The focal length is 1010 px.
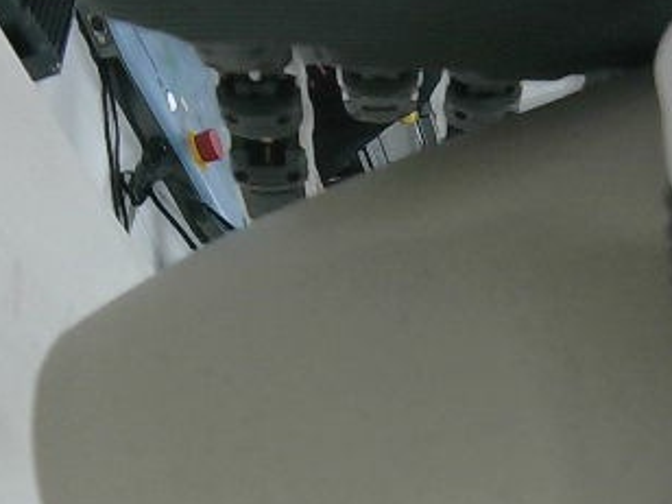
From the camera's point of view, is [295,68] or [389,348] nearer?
[389,348]

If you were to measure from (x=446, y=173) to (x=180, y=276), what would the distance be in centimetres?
3.9

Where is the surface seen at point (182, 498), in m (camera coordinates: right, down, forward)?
(-0.018, 0.029, 0.120)

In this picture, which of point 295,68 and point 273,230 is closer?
point 273,230

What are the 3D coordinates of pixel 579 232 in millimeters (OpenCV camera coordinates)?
(24, -2, 101)

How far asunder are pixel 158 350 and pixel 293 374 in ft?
0.066

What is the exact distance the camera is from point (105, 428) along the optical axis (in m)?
0.125

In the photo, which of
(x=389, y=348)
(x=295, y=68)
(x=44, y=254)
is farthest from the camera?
(x=44, y=254)

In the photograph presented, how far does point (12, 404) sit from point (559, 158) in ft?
1.118

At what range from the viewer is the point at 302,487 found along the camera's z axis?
112 mm

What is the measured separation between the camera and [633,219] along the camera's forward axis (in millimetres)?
98

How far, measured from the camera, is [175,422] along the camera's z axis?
12.0 centimetres

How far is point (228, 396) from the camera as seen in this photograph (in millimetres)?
117

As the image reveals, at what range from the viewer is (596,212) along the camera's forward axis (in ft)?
0.329

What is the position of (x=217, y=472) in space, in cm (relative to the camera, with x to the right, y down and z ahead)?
(-1.4, 2.6, 11.7)

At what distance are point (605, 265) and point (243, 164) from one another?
8.8cm

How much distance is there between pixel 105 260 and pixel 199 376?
0.428 m

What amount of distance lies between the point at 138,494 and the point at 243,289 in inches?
1.12

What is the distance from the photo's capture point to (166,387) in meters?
0.121

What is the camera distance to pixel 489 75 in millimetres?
101

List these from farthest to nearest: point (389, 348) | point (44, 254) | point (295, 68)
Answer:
point (44, 254)
point (295, 68)
point (389, 348)

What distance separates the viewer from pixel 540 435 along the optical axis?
101mm
